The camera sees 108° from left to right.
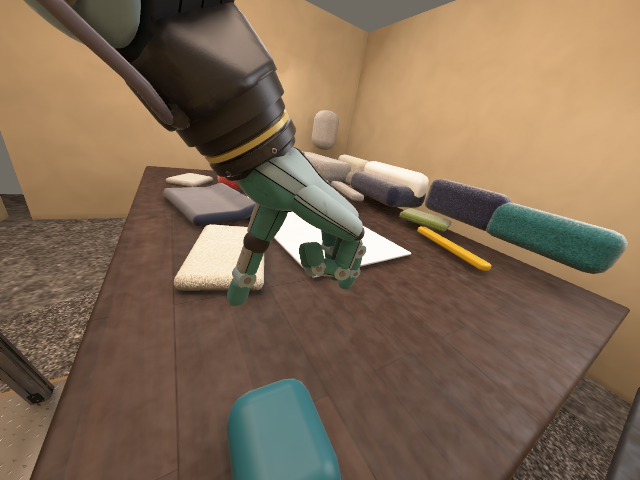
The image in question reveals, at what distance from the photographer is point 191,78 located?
97mm

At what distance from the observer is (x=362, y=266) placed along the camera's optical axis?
3.208 feet

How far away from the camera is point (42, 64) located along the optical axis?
185.0 centimetres

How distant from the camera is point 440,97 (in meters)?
2.261

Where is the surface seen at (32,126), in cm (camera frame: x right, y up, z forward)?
(-242.6, 95.8, 196.1)

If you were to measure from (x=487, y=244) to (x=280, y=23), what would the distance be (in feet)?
10.015

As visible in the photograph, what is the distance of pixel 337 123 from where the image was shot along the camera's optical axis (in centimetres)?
291.8

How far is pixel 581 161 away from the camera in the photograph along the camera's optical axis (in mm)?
1513

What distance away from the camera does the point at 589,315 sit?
36.27 inches

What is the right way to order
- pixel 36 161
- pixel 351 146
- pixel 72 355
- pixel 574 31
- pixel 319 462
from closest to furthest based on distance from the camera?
pixel 319 462 → pixel 72 355 → pixel 574 31 → pixel 36 161 → pixel 351 146

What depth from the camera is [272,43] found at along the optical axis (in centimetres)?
253.3

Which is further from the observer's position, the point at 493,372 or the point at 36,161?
the point at 36,161

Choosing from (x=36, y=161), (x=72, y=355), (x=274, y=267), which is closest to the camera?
(x=274, y=267)

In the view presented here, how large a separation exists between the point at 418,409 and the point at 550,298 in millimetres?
952

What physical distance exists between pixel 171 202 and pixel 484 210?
1711mm

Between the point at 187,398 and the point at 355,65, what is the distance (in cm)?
378.8

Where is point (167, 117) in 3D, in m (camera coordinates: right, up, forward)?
(-0.067, 0.054, 0.102)

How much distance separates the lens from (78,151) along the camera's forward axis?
215.8 cm

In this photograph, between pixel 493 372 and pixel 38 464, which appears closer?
pixel 38 464

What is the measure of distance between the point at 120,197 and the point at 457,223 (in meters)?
3.443

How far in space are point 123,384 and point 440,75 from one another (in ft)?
9.881

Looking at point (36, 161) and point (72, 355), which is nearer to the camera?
point (72, 355)

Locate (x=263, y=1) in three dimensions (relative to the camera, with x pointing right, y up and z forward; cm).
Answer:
(-57.1, 240.9, 234.6)
